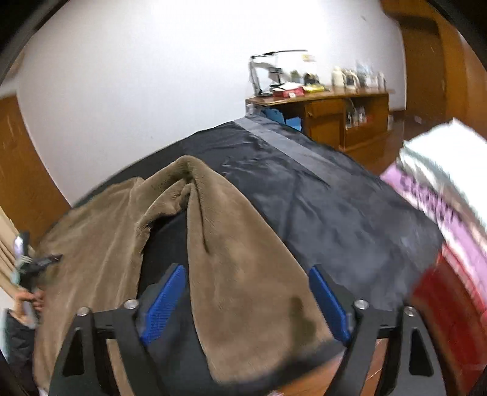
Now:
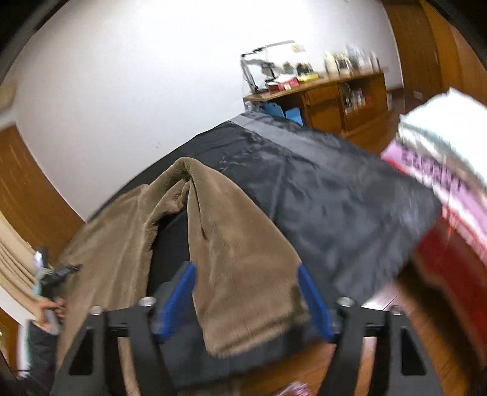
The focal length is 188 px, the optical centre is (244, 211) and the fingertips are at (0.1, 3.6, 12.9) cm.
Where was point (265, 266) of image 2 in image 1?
[276, 292]
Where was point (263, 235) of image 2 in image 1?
[273, 256]
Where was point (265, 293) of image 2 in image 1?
[276, 320]
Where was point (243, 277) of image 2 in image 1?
[252, 302]
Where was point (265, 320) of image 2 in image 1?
[275, 349]
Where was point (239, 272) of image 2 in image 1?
[247, 295]
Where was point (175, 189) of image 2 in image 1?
[174, 190]
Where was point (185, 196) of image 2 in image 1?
[184, 198]
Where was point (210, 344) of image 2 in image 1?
[218, 374]
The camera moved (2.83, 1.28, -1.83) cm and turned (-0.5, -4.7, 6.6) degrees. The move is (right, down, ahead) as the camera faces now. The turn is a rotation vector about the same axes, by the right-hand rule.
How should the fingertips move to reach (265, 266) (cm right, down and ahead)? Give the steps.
Match in image 1: (276, 292)
Lens distortion: small
With the camera's turn undone = (276, 292) rotated by (0.5, 4.7, -6.6) degrees = (301, 286)
Disparity in x = 301 - 265 = 36 px
Pixels from centre = 301 - 244 = 57 px
Depth = (focal length * move right - pixels from centre * move ahead) / disparity = (188 * 2.83 - 57 * (-1.83)) / 36 = (532.04 - (-104.31)) / 36 = 636.35 / 36 = 17.7 cm
Right of the camera ≈ 2.0 cm
Down from the camera ≈ 5.4 cm
From the fingertips = (right, down, depth) - fingertips = (2.0, 5.4, 17.7) - (0.1, 3.6, 12.9) = (1.9, 1.8, 4.8) cm
Between the fingers? no
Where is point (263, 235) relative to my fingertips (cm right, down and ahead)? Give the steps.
Match in image 1: (273, 256)
Lens distortion: small
With the camera's turn undone = (273, 256) rotated by (0.5, 4.7, -6.6) degrees = (294, 250)
Disparity in x = 294 - 263 = 31 px
Pixels from centre = 294 - 244 = 50 px
Depth = (focal length * move right - pixels from centre * move ahead) / disparity = (188 * 2.83 - 50 * (-1.83)) / 31 = (532.04 - (-91.5)) / 31 = 623.54 / 31 = 20.1 cm
Right of the camera = (x - centre x) * depth / focal length = (263 - 244) * 20.1 / 188 = 2.0 cm
Down from the camera = (y - centre y) * depth / focal length = (235 - 211) * 20.1 / 188 = 2.6 cm
From the fingertips = (right, down, depth) - fingertips = (2.0, 2.6, 20.1) - (0.1, 3.6, 12.9) = (1.9, -1.0, 7.2) cm
Between the fingers? no
